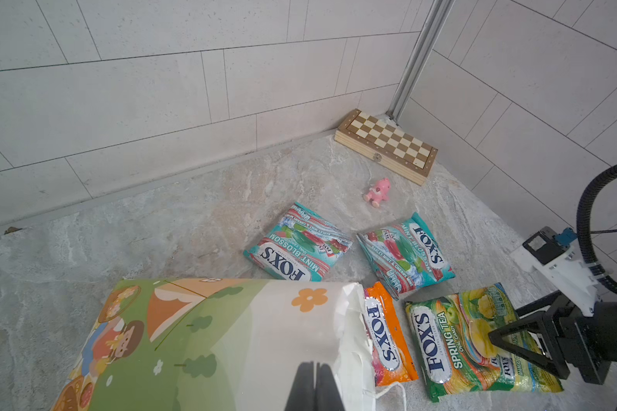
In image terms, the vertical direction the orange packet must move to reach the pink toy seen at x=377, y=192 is up.
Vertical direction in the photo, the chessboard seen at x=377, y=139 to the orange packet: down.
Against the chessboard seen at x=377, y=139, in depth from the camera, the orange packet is closer.
